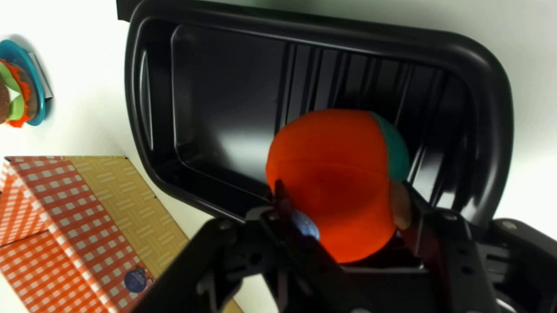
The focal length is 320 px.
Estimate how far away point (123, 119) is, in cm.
31.9
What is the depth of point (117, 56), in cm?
29.3
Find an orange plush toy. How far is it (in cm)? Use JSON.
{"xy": [331, 148], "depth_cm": 14.5}
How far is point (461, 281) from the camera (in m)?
0.082
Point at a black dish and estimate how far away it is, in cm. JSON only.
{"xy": [234, 83], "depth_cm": 23.3}
